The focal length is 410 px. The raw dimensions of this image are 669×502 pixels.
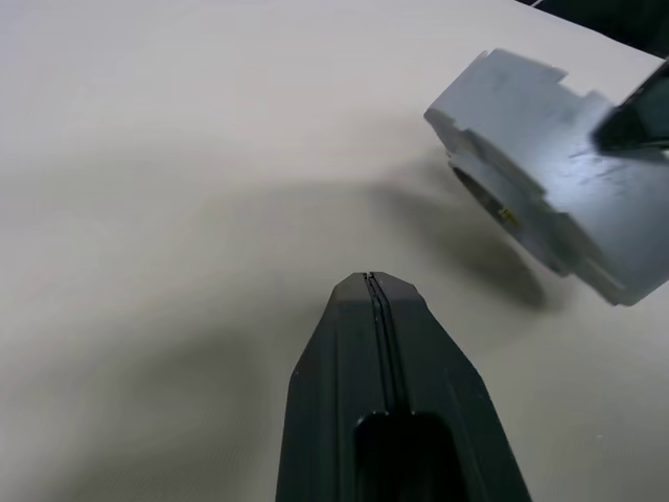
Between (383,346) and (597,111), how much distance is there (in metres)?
0.076

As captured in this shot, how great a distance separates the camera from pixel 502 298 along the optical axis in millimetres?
138

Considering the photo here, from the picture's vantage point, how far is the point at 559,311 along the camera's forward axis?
0.456ft

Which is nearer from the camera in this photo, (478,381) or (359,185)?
(478,381)

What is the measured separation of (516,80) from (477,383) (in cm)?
8.1

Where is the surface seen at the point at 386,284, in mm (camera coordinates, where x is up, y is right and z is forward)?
(-7, 11, 84)

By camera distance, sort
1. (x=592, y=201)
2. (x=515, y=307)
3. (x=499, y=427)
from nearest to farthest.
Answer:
1. (x=499, y=427)
2. (x=592, y=201)
3. (x=515, y=307)

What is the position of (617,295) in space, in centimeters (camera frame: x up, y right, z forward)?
(-1.2, 7.4, 10.6)

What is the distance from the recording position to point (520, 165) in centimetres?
10.2

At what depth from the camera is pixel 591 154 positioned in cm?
9.5

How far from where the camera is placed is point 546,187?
99 millimetres

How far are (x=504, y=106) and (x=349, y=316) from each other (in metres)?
0.071

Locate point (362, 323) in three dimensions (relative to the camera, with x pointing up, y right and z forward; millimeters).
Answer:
(-12, 5, 70)

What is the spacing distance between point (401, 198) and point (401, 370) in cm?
10.8

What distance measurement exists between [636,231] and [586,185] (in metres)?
0.018

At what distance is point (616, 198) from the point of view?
0.321 feet

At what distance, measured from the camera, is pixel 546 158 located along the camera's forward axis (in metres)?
0.098

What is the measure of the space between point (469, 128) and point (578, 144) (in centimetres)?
2.7

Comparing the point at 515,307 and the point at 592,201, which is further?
the point at 515,307

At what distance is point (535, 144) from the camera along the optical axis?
10.0 cm

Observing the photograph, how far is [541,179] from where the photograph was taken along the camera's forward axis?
100 mm

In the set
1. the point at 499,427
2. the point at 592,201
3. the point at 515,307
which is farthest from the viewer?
the point at 515,307

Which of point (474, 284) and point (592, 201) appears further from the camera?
point (474, 284)
